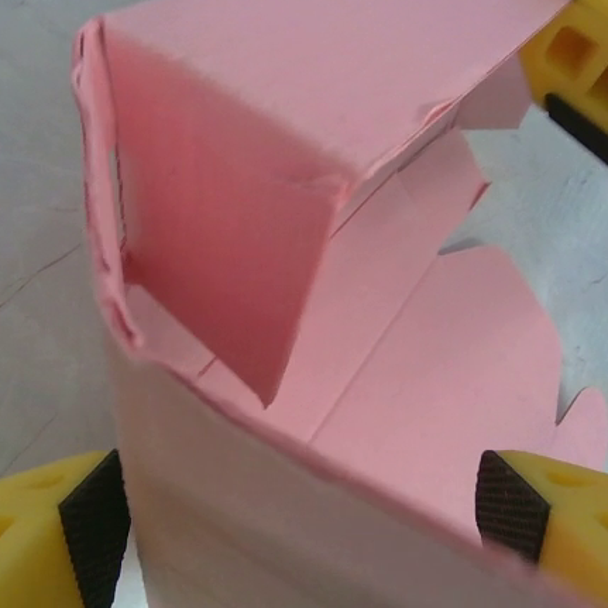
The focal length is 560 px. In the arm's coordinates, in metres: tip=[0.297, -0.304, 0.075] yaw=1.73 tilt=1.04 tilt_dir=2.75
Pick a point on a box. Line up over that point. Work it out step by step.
Box: pixel (278, 143)
Going straight down, the gripper lands at: (143, 483)
Gap right in the image ≈ -0.035 m (measured in the arm's xy plane; from this camera angle, the point appears right of the landing spot)
Gap up in the image ≈ 0.032 m
Image right, in the arm's axes = (cos(yaw), sin(yaw)) = (cos(1.73), sin(1.73)) = (-0.159, 0.987)
Image up, in the arm's axes = (-sin(yaw), cos(yaw)) = (-0.987, -0.159)
Move = gap right × image right + gap up × image up = -0.035 × (-0.159, 0.987) + 0.032 × (-0.987, -0.159) = (-0.026, -0.040) m
Goal = tip + move = (0.297, -0.304) + (-0.026, -0.040) = (0.271, -0.344) m
Distance to move = √((-0.026)² + (-0.040)²) = 0.048 m
Lined up before moving (within 0.02 m)? 0.048 ≥ 0.02, so no
